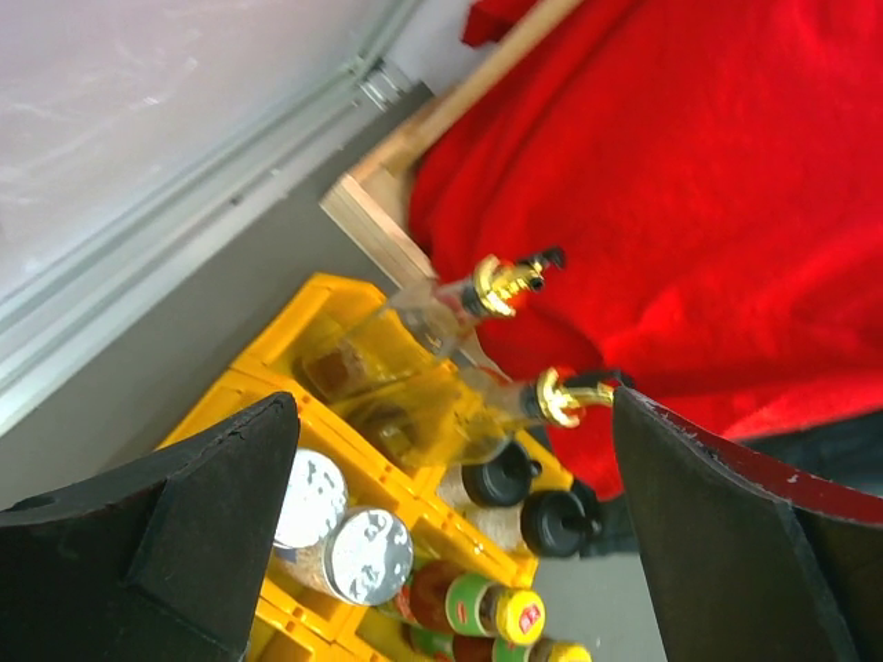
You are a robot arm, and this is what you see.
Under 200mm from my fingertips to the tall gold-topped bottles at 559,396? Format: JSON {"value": true}
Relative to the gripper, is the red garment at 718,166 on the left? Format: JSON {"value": false}
